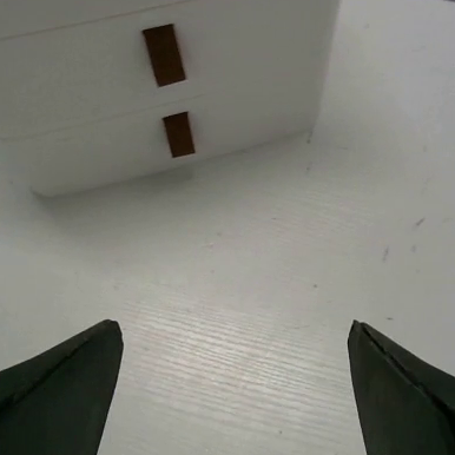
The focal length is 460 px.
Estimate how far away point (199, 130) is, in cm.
37.5
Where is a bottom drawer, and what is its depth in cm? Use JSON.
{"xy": [116, 150], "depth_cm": 36.7}
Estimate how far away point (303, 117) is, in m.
0.407
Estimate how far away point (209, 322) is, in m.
0.353
